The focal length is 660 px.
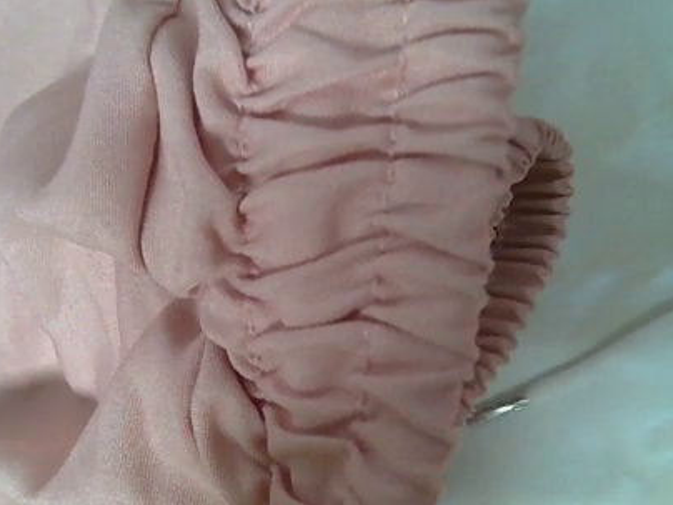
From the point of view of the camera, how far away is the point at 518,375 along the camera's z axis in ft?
0.542

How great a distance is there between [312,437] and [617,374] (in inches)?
4.46

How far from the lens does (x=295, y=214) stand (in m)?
0.078

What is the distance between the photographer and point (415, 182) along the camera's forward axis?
0.073m

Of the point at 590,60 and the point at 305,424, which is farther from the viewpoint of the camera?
the point at 590,60

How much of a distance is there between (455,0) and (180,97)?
4.0 cm

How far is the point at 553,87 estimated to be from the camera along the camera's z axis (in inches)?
6.56

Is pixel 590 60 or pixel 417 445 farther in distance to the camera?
pixel 590 60

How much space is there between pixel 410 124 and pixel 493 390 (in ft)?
0.359

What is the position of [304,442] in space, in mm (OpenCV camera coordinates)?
(-4, 21, 71)

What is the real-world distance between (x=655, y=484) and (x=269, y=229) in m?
0.127

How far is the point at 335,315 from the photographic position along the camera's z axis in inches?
2.89

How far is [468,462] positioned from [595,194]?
0.074m

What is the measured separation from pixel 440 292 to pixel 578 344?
106 mm

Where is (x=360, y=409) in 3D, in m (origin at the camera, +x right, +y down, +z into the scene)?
(0.003, 0.017, 0.069)

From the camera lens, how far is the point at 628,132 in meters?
0.161

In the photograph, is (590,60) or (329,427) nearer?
(329,427)

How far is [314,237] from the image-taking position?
7.6 centimetres

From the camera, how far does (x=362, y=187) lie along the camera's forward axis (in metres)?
0.076

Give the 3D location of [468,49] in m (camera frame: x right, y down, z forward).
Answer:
(0.014, -0.022, 0.073)

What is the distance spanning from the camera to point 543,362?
16.4cm
